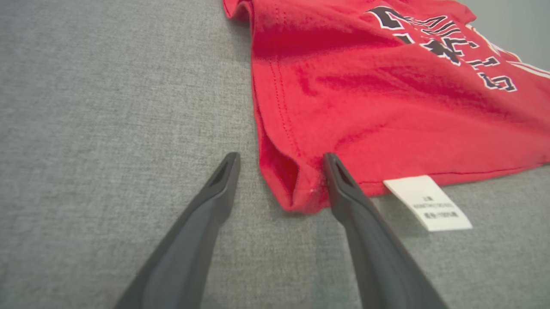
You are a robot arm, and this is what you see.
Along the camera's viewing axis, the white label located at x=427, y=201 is 9.4 cm out.
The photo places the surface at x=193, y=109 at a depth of 10.8 cm.
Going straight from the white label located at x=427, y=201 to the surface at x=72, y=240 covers 14.4 cm.
